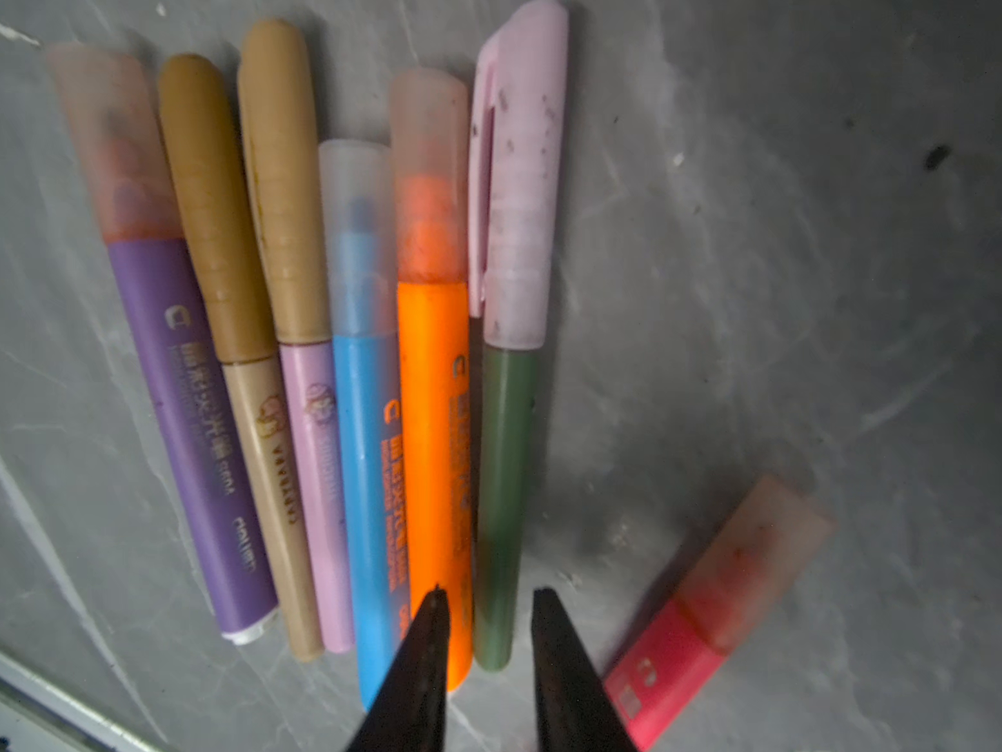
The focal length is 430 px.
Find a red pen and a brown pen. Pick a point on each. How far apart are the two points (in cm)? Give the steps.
Red pen: at (778, 528), depth ~ 9.1 cm
Brown pen: at (198, 125), depth ~ 8.8 cm
Difference across the image ~ 14.2 cm
Depth difference = 9.1 - 8.8 = 0.3 cm
Distance = sqrt(difference across the image**2 + depth difference**2) = sqrt(14.2**2 + 0.3**2) = 14.2 cm
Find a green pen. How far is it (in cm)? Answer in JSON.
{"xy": [520, 68], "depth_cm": 8.0}
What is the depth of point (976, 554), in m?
0.097
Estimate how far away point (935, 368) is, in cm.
9.0
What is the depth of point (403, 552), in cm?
10.3
